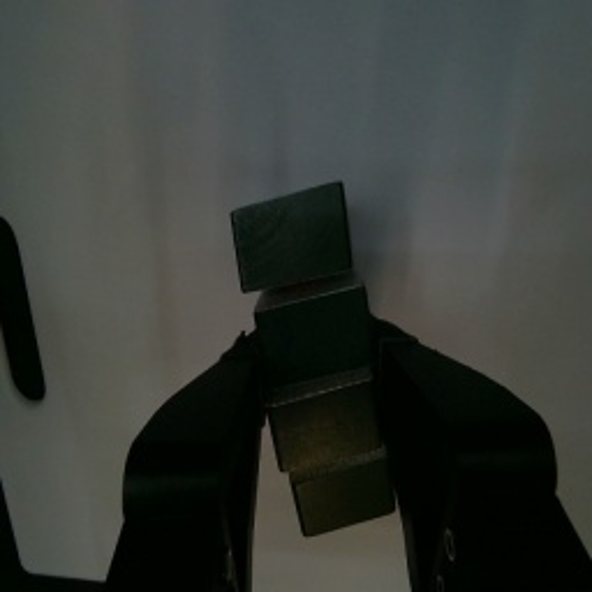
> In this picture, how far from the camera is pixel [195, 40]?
6.2 inches
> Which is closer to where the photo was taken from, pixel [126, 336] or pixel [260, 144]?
Pixel [260, 144]
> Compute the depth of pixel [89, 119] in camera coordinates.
6.7 inches
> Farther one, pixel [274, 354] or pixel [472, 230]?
Pixel [472, 230]
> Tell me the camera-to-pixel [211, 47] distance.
6.2 inches
